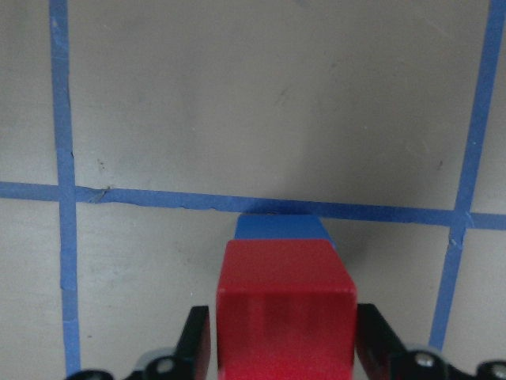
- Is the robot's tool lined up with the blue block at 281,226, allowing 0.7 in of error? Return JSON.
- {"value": false}
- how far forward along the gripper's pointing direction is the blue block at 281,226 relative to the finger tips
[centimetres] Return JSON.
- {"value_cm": 3.9}
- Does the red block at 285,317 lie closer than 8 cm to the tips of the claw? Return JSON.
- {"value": true}
